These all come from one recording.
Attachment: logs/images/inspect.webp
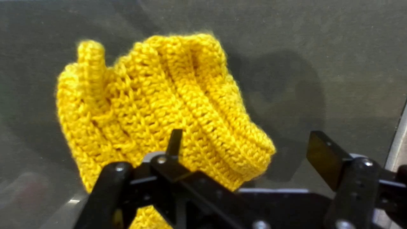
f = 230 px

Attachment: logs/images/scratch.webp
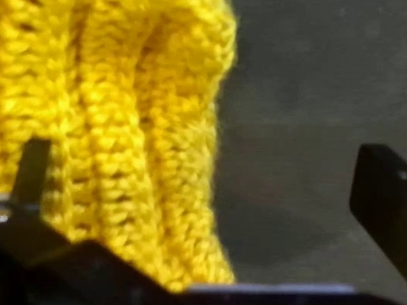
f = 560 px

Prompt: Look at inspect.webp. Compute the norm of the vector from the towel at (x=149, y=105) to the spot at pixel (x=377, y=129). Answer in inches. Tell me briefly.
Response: About 8.3 inches apart.

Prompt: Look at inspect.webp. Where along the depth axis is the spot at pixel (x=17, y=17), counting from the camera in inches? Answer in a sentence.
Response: That's 7.6 inches.

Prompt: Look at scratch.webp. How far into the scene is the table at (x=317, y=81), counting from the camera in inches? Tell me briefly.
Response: 7.8 inches or so.

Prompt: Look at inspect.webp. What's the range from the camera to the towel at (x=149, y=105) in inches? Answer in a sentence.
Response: That's 6.7 inches.

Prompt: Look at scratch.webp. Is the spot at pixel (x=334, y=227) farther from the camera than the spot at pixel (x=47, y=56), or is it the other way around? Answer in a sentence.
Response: That would be the spot at pixel (x=334, y=227).

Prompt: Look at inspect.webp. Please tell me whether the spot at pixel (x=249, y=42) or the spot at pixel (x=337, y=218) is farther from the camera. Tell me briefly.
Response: Looks like the spot at pixel (x=249, y=42).

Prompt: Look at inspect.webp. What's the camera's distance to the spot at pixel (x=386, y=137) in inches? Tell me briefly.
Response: Roughly 8.8 inches.

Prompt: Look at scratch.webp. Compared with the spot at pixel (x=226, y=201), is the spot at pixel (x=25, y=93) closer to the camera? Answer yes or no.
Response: yes

